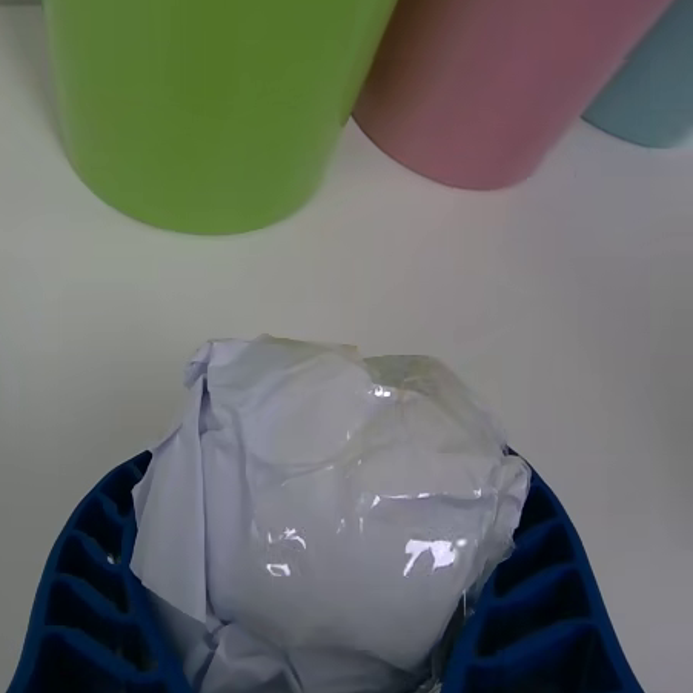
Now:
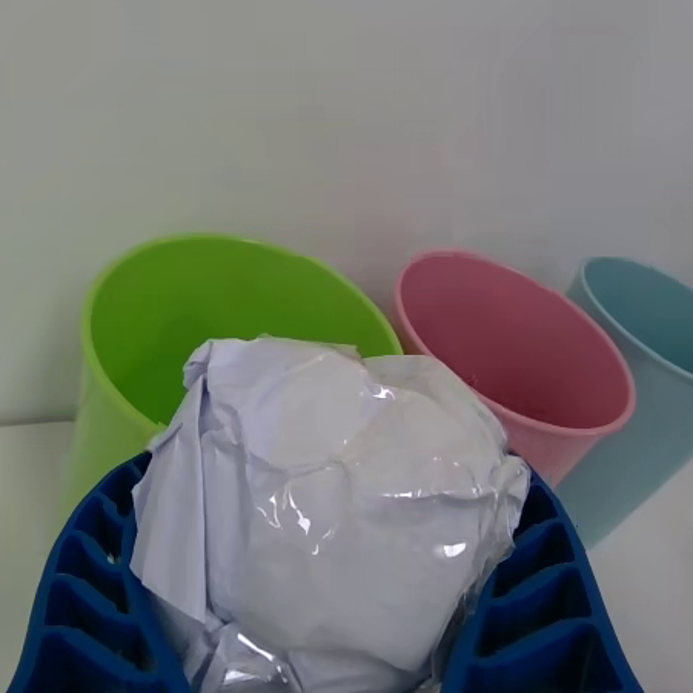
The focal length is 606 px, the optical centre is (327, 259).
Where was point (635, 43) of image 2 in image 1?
out of view
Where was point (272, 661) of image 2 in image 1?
moved
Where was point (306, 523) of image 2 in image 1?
moved
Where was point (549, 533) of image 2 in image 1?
on the gripper
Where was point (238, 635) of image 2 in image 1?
moved
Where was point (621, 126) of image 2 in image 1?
out of view
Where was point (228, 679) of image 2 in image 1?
moved
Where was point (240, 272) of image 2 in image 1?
out of view
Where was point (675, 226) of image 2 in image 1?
out of view
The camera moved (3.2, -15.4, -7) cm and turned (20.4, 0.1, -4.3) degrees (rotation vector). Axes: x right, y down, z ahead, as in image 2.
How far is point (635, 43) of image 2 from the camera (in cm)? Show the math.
Same point in image 1: out of view, so can't triangulate
Estimated depth ≈ 48.2 cm
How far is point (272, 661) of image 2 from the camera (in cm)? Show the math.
Same point in image 1: it moved, so can't triangulate
Estimated depth ≈ 8.8 cm
